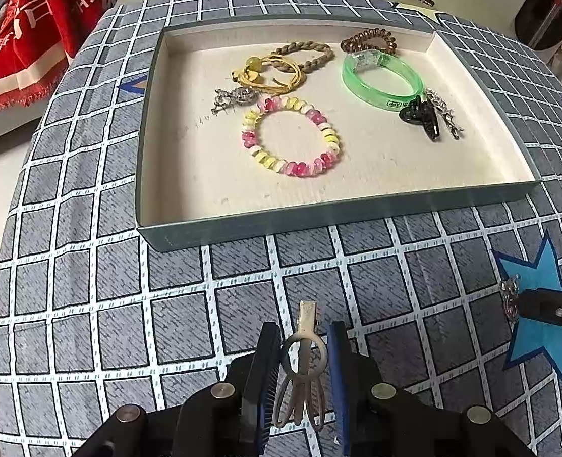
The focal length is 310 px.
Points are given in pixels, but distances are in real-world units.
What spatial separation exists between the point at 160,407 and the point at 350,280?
0.135 metres

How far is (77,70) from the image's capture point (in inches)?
10.06

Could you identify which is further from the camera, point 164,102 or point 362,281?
point 164,102

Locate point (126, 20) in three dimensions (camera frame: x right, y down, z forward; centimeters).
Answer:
(-20.9, -27.9, 30.9)

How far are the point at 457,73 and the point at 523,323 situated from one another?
25.4 centimetres

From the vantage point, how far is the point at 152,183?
0.601 feet

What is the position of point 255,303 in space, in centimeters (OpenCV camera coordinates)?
(-1.5, 4.2, 17.2)

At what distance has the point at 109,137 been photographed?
0.221m

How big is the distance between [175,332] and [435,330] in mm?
156

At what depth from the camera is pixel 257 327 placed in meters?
0.166

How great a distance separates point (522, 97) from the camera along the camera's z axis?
0.981 feet

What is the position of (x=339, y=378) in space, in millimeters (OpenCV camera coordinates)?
(17, 45, 85)

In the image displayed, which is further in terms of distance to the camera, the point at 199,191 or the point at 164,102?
the point at 164,102

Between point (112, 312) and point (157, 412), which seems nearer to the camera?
point (157, 412)

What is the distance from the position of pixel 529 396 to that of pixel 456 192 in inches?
6.44

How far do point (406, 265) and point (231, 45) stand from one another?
0.257 meters

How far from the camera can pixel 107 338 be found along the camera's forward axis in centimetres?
15.8

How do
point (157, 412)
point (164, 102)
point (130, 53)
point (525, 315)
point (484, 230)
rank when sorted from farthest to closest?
point (130, 53) > point (164, 102) > point (484, 230) > point (525, 315) > point (157, 412)

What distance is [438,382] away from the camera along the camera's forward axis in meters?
0.155

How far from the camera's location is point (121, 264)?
177mm

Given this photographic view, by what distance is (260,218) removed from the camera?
16.2 cm

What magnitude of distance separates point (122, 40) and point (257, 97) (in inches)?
8.47

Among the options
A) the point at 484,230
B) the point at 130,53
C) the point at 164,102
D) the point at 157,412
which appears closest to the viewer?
the point at 157,412
